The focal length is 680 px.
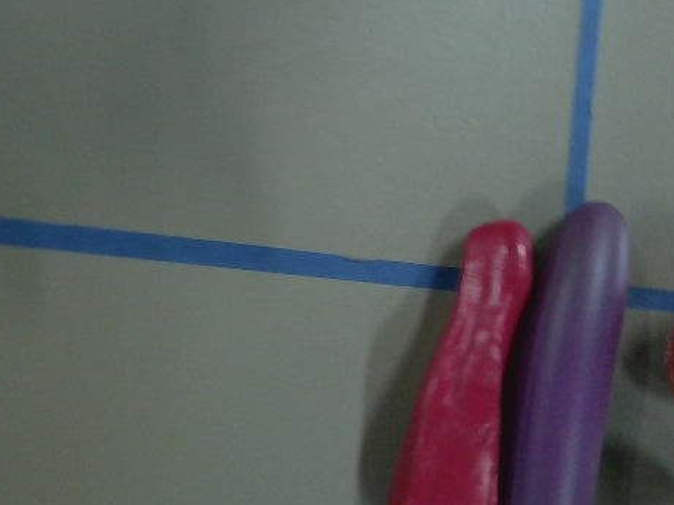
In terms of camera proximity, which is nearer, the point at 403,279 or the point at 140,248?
the point at 140,248

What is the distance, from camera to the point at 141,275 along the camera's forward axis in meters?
0.262

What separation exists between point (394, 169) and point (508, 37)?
78 mm

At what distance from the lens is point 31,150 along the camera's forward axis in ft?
0.834

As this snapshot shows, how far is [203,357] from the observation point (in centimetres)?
26.7

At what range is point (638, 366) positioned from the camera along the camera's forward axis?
0.993 feet

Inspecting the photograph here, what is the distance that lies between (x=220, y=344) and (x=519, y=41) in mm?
179

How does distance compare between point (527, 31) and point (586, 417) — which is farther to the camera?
point (527, 31)

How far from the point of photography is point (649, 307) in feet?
0.995

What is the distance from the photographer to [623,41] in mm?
300

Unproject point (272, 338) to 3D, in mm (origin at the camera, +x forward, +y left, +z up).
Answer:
(272, 25, -34)

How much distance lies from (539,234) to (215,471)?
166mm

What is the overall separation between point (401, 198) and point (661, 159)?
0.125m

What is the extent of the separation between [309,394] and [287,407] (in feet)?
0.033

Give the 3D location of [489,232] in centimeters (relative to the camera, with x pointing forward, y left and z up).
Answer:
(27.3, -6.2, 0.8)

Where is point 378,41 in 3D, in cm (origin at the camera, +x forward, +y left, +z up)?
(27.9, -1.7, 8.7)

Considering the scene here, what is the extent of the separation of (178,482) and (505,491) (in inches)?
4.91

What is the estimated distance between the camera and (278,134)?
0.271m

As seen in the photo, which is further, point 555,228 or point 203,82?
point 555,228

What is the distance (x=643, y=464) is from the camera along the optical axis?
0.993 ft

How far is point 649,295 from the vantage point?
30.3 cm
